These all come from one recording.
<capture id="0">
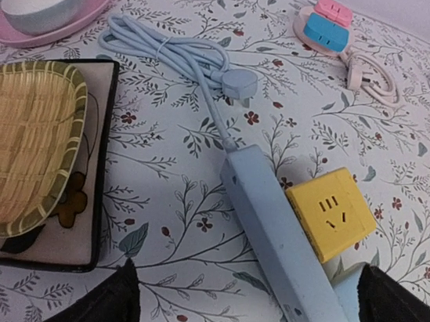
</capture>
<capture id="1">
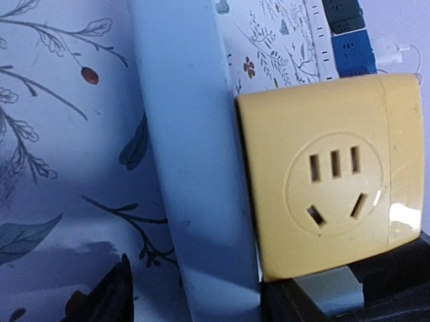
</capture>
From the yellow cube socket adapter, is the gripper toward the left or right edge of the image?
left

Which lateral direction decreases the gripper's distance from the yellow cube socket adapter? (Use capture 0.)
right

